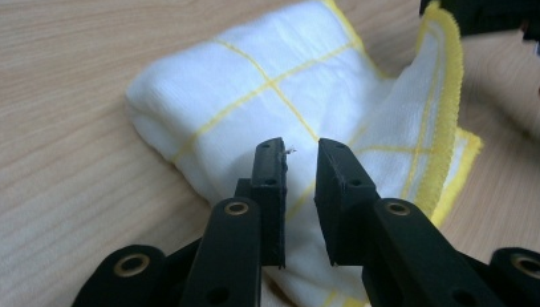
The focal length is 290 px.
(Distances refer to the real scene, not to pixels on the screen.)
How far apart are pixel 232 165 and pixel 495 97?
0.26m

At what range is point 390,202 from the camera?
7.2 centimetres

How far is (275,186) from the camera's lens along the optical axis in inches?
2.88

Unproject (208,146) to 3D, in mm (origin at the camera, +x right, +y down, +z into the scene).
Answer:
(-22, -2, 106)

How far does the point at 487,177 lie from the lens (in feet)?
0.61

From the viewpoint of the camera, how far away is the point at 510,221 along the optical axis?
0.566 ft

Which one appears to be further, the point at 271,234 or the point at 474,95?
the point at 474,95

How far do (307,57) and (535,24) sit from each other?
13.2 centimetres

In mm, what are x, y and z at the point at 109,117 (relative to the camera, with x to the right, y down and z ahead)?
(-71, -16, 128)

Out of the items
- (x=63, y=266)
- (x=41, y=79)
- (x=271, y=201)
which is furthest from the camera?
(x=41, y=79)

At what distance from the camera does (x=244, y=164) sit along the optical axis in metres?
0.10

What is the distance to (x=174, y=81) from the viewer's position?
107 mm

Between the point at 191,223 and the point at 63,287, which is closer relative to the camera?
the point at 63,287

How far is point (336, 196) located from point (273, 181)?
17mm

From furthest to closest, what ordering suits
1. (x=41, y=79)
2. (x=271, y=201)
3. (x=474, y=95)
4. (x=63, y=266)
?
1. (x=474, y=95)
2. (x=41, y=79)
3. (x=63, y=266)
4. (x=271, y=201)

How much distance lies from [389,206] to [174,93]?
0.266 ft

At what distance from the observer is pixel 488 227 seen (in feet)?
0.54

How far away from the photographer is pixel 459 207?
165mm

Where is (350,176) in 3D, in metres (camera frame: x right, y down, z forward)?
(0.022, 0.006, 0.077)

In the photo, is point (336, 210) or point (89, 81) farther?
point (89, 81)

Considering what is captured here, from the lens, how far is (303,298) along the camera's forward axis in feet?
0.29

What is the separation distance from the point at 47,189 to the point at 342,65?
146 millimetres

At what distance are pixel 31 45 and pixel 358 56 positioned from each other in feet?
0.55
